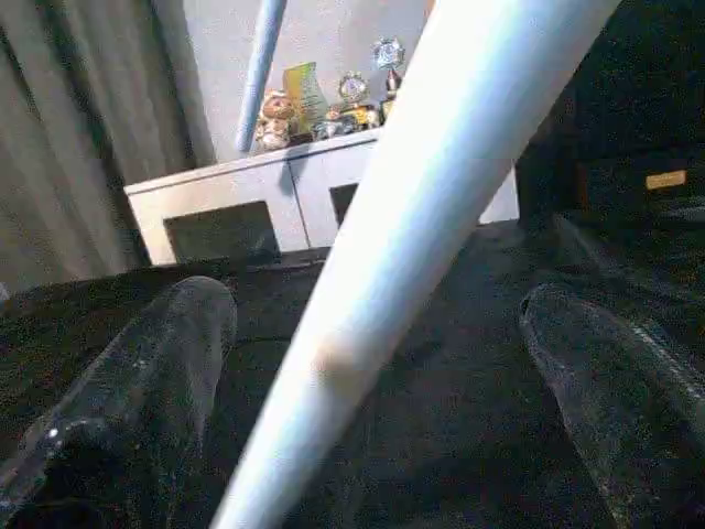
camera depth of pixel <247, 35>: 39.3 inches
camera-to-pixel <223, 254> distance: 32.4 inches
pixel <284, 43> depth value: 36.6 inches
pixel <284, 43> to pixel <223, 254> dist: 18.8 inches
